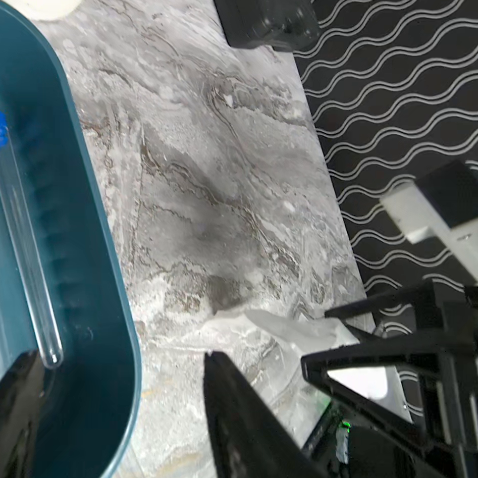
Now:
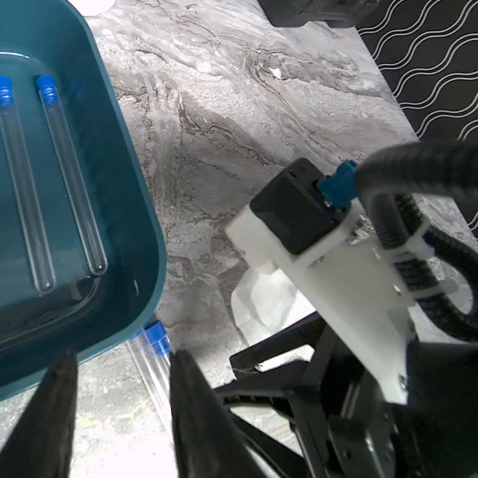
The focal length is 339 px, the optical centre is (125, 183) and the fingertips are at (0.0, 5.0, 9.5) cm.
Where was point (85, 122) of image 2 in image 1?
[47, 181]
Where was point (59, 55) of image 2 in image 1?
[17, 89]
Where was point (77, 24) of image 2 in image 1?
[48, 63]
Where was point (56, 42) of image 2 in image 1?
[15, 73]
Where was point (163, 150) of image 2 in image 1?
[123, 197]
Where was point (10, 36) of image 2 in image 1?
out of view
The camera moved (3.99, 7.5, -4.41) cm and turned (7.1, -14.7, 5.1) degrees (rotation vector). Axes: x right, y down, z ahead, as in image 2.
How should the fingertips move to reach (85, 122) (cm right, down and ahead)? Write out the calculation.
In image 1: (47, 181)
Lens distortion: small
With the camera's turn undone = (47, 181) rotated by (-7.1, 14.7, -5.1) degrees = (137, 226)
Shift in y = 226 - 122 = 104 px
Pixels from centre = 226 - 183 = 43 px
Depth = (focal length · move down - pixels from centre · move ahead) / shift = (339 · 7.5 - 43 · (-4.41)) / 104 = (2542.5 - (-189.63)) / 104 = 2732.13 / 104 = 26.3 cm
Right of the camera ≈ -3.1 cm
Down from the camera ≈ -4.4 cm
From the fingertips = (right, down, depth) - fingertips = (-3.1, -4.4, 26.3) - (0.0, 5.0, 9.5) = (-3.1, -9.4, 16.8) cm
Is that point where the fingertips would close? no
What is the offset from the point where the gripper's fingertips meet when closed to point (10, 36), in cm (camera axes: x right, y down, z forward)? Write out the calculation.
In image 1: out of view, so can't triangulate
Depth by eye ≈ 27.7 cm
Right of the camera ≈ -9.4 cm
Down from the camera ≈ -11.2 cm
From the fingertips = (right, down, depth) - fingertips = (-9.4, -11.2, 27.7) - (0.0, 5.0, 9.5) = (-9.4, -16.2, 18.2) cm
Is that point where the fingertips would close? no
